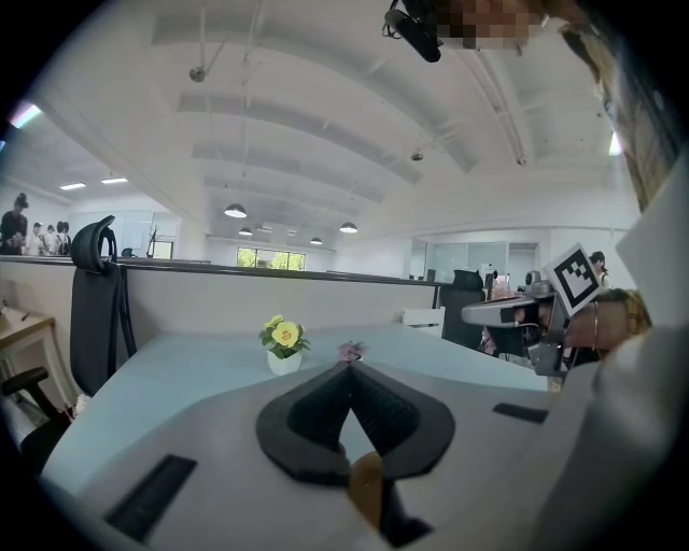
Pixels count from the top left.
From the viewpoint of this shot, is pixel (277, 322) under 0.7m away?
yes
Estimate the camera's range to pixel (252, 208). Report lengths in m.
about 4.61m
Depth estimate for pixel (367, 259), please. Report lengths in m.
about 5.21m
